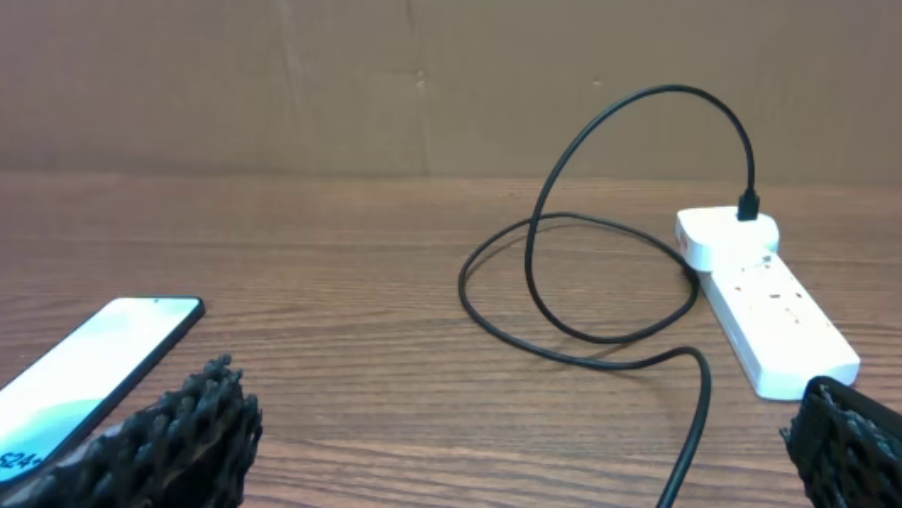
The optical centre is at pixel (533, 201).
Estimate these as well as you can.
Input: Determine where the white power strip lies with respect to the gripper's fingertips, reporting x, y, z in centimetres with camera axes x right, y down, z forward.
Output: [15.9, 5.5, 24.7]
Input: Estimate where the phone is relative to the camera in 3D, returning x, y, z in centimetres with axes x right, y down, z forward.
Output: [-28.8, 11.8, 33.6]
